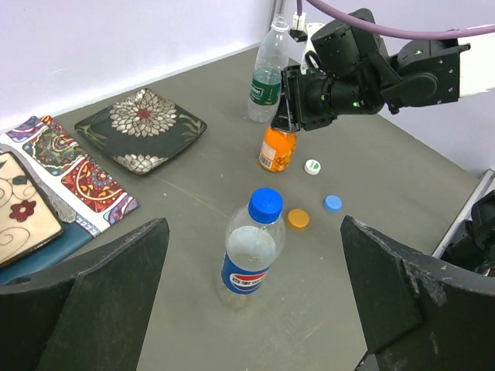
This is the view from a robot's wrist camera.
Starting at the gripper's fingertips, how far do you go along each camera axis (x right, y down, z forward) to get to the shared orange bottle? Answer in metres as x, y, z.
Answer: (0.047, -0.084, 0.413)
